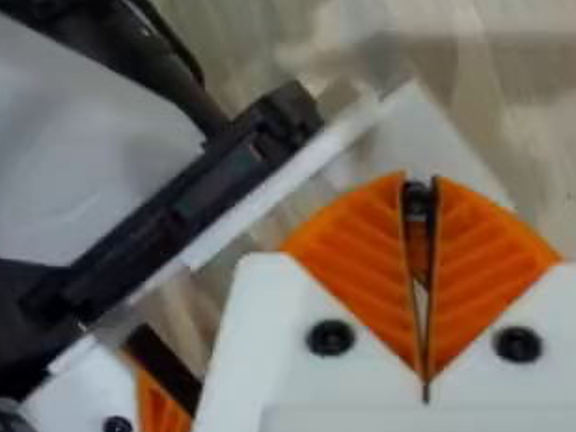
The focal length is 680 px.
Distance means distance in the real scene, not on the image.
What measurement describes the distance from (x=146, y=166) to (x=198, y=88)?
4.6cm

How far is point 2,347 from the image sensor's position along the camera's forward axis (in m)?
1.493

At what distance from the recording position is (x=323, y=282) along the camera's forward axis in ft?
0.460

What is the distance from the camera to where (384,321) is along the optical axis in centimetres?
13.2

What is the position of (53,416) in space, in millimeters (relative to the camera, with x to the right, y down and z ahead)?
(-77, 67, 253)

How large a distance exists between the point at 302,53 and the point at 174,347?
194 mm

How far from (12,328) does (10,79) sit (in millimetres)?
1428

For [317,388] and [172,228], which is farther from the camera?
[172,228]

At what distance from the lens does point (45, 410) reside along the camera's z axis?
0.828 feet

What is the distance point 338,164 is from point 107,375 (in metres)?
0.109

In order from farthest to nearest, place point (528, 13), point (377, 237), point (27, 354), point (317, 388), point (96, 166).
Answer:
1. point (27, 354)
2. point (528, 13)
3. point (96, 166)
4. point (377, 237)
5. point (317, 388)

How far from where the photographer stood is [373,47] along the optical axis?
1.226 feet

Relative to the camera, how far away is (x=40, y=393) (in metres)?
0.251

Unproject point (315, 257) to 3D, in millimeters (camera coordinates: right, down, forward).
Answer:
(6, 9, 148)

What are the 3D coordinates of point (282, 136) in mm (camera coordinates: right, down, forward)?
(-1, -23, 200)

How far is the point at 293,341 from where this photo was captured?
126 mm

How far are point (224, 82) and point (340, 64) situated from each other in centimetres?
6.7

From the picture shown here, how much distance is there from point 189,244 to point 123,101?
4.8 cm

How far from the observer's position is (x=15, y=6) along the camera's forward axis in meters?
0.191

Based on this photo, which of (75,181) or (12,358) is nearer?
(75,181)

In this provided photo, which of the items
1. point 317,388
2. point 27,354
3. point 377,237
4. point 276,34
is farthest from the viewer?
point 27,354

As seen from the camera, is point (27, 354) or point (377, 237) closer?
point (377, 237)

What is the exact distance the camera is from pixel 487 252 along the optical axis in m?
0.144
